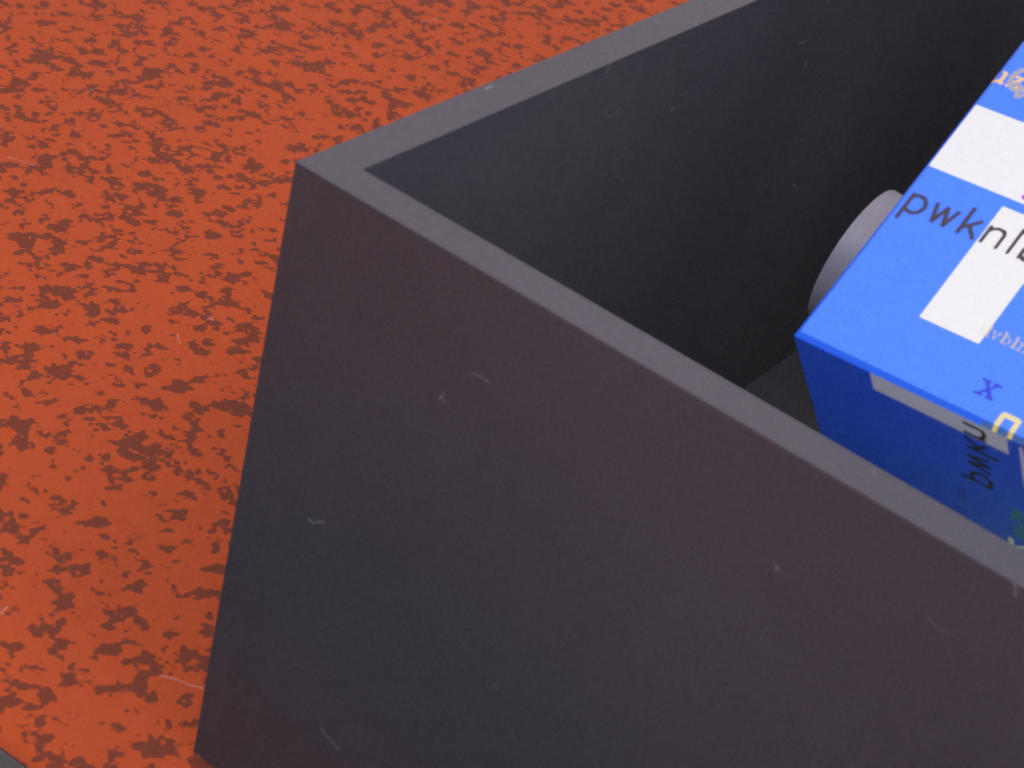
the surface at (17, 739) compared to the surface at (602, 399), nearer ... surface at (602, 399)
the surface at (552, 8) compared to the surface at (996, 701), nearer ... surface at (996, 701)
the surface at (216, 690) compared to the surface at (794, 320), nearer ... surface at (216, 690)
